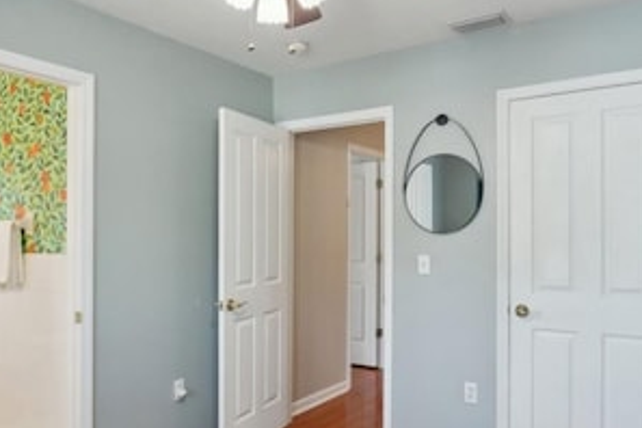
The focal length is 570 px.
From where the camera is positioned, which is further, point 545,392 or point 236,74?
point 236,74

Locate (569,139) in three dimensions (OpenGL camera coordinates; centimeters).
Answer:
(123, 36, -290)

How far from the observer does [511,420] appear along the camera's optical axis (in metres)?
3.01

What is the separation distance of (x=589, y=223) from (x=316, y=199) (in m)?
2.04

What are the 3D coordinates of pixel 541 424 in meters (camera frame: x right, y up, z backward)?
(1.13, -1.09, -2.93)

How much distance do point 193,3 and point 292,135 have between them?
4.48 ft

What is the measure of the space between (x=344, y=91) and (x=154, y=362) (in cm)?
197

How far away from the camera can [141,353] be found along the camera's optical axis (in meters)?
2.98

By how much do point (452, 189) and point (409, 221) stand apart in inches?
12.5

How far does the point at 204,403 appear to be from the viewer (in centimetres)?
334

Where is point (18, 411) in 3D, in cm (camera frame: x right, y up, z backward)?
(-167, -110, -309)

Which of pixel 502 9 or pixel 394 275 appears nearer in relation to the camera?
pixel 502 9

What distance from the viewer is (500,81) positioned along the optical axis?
3.11 metres

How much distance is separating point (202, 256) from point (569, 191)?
203cm

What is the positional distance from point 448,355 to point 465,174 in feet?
3.34

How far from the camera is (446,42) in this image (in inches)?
129

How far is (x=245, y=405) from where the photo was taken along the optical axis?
3316mm

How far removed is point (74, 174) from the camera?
8.96 ft

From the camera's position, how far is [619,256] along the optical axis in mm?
2762

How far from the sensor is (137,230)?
2.99m
